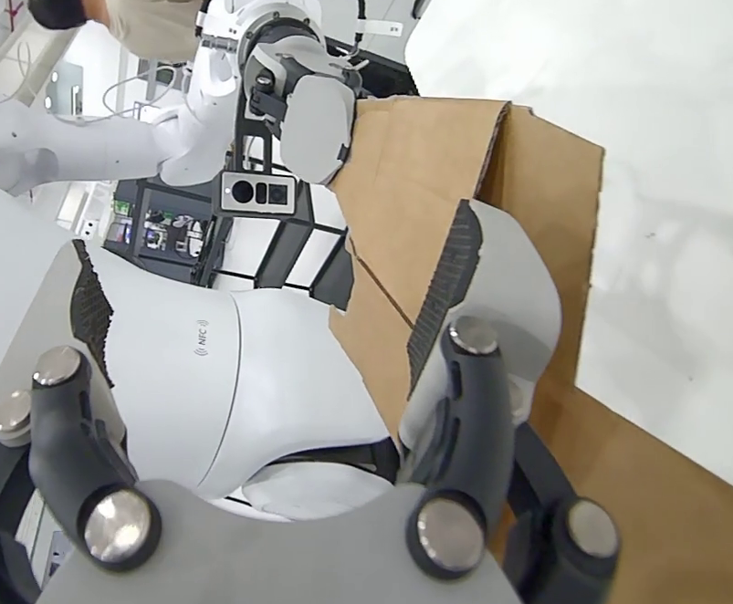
If you measured straight from pixel x=650, y=280 to pixel x=457, y=6 with a ruler, what would you get? In millimeters, please. Tell me briefly.
=> Best guess: 447 millimetres.
what depth is pixel x=626, y=68 at
In millimeters, please. Tell me briefly.
=> About 341 millimetres from the camera.
distance camera pixel x=718, y=453
In millimeters, please. Answer in a sentence.
=> It's roughly 271 millimetres from the lens.
Let me know the depth of pixel x=81, y=417. In millimeters, please. Tell me briefly.
=> About 71 millimetres from the camera.
i need the depth for pixel x=368, y=432
In millimeters, please. Tell me briefly.
=> Roughly 444 millimetres from the viewpoint.
Find the depth of pixel x=457, y=6. In millimeters, please. Answer in a sentence.
=> The camera is 550 millimetres from pixel x=457, y=6.
